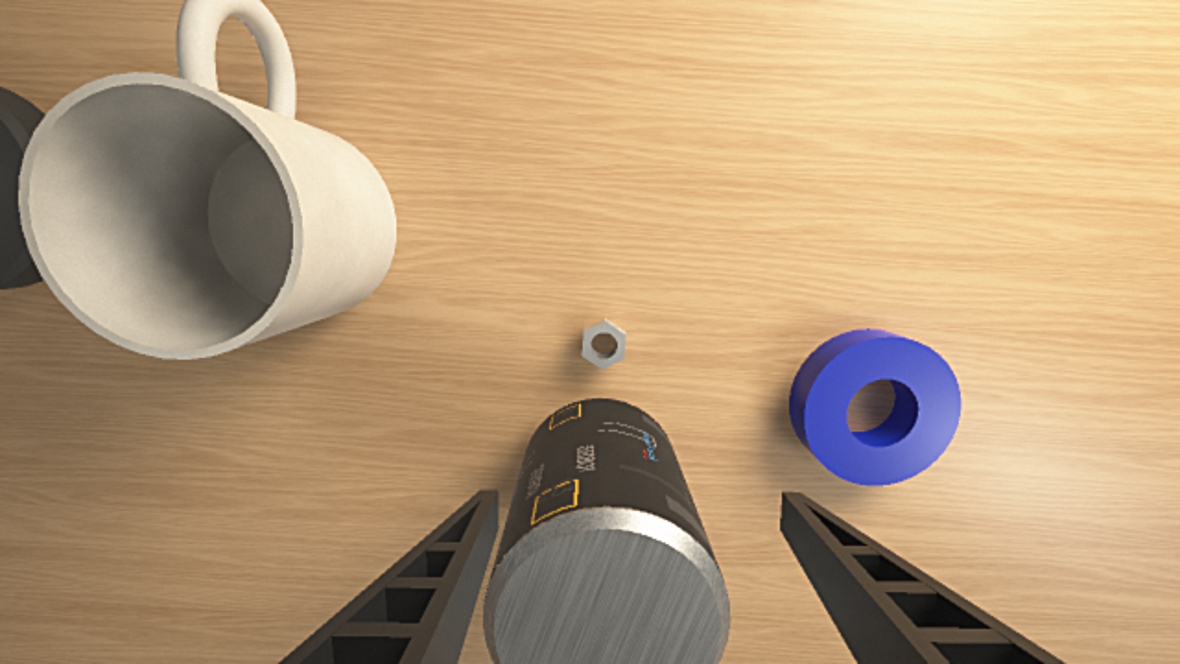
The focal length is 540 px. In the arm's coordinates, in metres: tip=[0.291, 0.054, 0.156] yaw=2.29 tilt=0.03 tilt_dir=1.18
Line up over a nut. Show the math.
Nut: at (611, 355)
Spot straight below the gripper: (612, 359)
Gap right in the image ≈ -0.001 m
Gap up in the image ≈ 0.003 m
Image right, in the arm's axes = (cos(yaw), sin(yaw)) = (cos(2.29), sin(2.29)) = (-0.659, 0.752)
Image up, in the arm's axes = (-sin(yaw), cos(yaw)) = (-0.752, -0.659)
Move = gap right × image right + gap up × image up = -0.001 × (-0.659, 0.752) + 0.003 × (-0.752, -0.659) = (-0.002, -0.003) m
Target = tip + move = (0.291, 0.054) + (-0.002, -0.003) = (0.289, 0.051) m
Length of the move = √((-0.002)² + (-0.003)²) = 0.004 m
Already lined up (within 0.02 m)? 0.004 < 0.02, so yes
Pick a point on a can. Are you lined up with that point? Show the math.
Can: at (603, 550)
Spot straight below the gripper: (612, 359)
Gap right in the image ≈ -0.007 m
Gap up in the image ≈ -0.028 m
Image right, in the arm's axes = (cos(yaw), sin(yaw)) = (cos(2.29), sin(2.29)) = (-0.659, 0.752)
Image up, in the arm's axes = (-sin(yaw), cos(yaw)) = (-0.752, -0.659)
Move = gap right × image right + gap up × image up = -0.007 × (-0.659, 0.752) + (-0.028) × (-0.752, -0.659) = (0.026, 0.013) m
Target = tip + move = (0.291, 0.054) + (0.026, 0.013) = (0.317, 0.067) m
Length of the move = √(0.026² + 0.013²) = 0.029 m
Lined up (within 0.02 m)? 0.029 ≥ 0.02, so no
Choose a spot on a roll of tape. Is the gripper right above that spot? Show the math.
Roll of tape: at (908, 421)
Spot straight below the gripper: (612, 359)
Gap right in the image ≈ 0.135 m
Gap up in the image ≈ -0.025 m
Image right, in the arm's axes = (cos(yaw), sin(yaw)) = (cos(2.29), sin(2.29)) = (-0.659, 0.752)
Image up, in the arm's axes = (-sin(yaw), cos(yaw)) = (-0.752, -0.659)
Move = gap right × image right + gap up × image up = 0.135 × (-0.659, 0.752) + (-0.025) × (-0.752, -0.659) = (-0.070, 0.118) m
Target = tip + move = (0.291, 0.054) + (-0.070, 0.118) = (0.221, 0.172) m
Length of the move = √((-0.070)² + 0.118²) = 0.137 m
Lined up (within 0.02 m)? 0.137 ≥ 0.02, so no
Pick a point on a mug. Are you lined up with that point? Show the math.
Mug: at (201, 203)
Spot straight below the gripper: (612, 359)
Gap right in the image ≈ -0.178 m
Gap up in the image ≈ 0.071 m
Image right, in the arm's axes = (cos(yaw), sin(yaw)) = (cos(2.29), sin(2.29)) = (-0.659, 0.752)
Image up, in the arm's axes = (-sin(yaw), cos(yaw)) = (-0.752, -0.659)
Move = gap right × image right + gap up × image up = -0.178 × (-0.659, 0.752) + 0.071 × (-0.752, -0.659) = (0.064, -0.181) m
Target = tip + move = (0.291, 0.054) + (0.064, -0.181) = (0.355, -0.127) m
Length of the move = √(0.064² + (-0.181)²) = 0.192 m
Lined up (within 0.02 m)? 0.192 ≥ 0.02, so no
